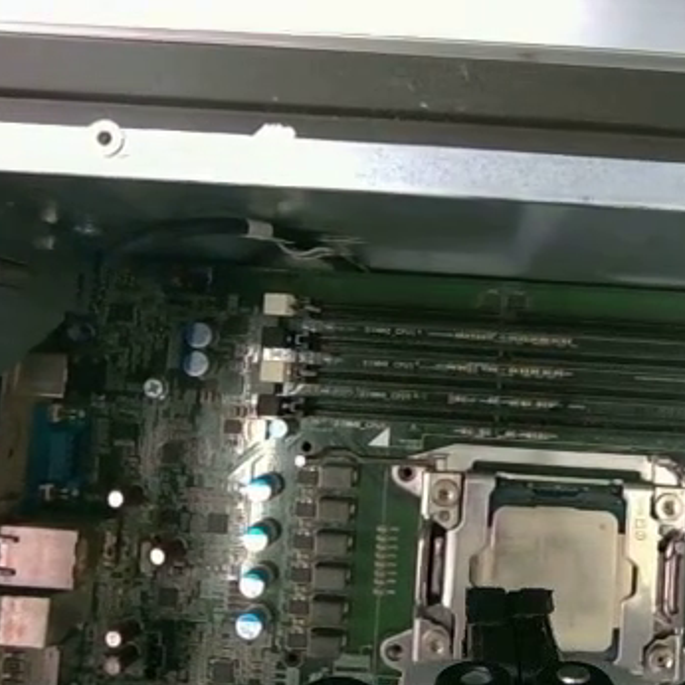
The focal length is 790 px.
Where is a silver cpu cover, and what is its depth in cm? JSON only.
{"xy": [587, 525], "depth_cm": 23.9}
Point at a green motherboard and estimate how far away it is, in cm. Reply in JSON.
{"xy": [252, 406], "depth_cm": 24.9}
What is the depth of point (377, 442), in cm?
24.9
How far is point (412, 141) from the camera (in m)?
0.104
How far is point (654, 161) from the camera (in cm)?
10.4
